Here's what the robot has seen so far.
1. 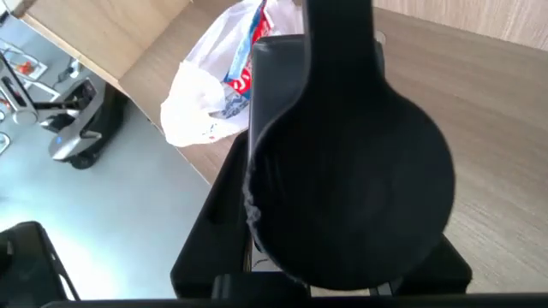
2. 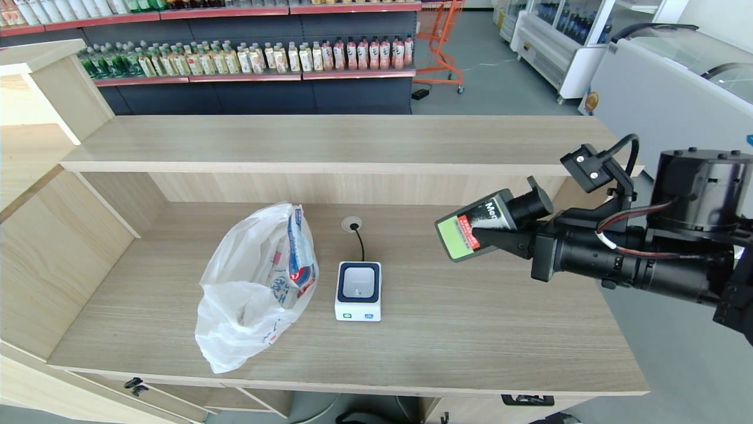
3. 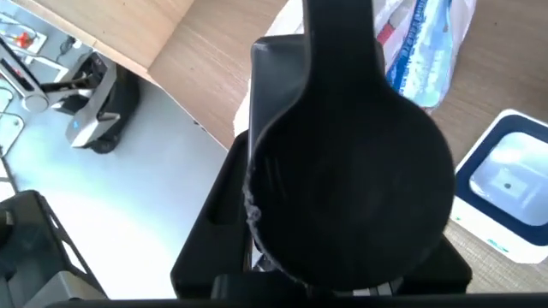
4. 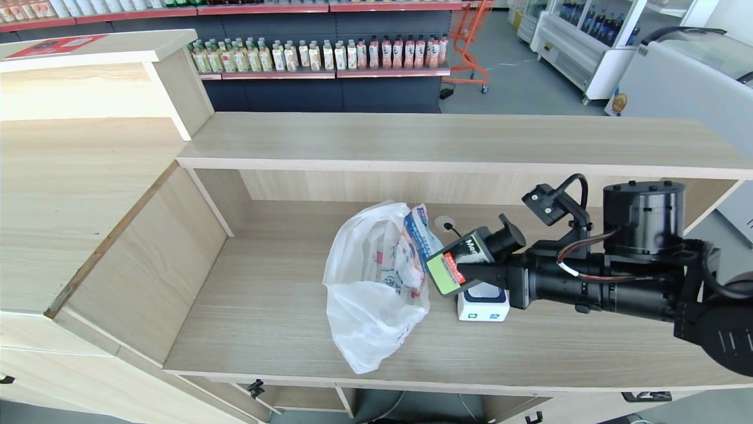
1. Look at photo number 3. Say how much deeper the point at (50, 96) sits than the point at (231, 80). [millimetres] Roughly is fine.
around 962 millimeters
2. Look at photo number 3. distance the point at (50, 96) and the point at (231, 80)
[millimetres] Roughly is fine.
around 1468 millimeters
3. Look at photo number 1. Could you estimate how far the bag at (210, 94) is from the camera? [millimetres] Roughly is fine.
around 523 millimeters
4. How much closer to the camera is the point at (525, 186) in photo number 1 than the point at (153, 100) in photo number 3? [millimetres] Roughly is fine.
1312 millimeters
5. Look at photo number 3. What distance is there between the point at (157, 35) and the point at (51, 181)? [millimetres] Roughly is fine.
around 1834 millimeters
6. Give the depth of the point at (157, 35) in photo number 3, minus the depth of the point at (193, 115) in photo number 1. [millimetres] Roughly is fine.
81 millimeters
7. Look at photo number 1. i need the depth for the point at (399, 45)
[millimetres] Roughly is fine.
around 495 millimeters
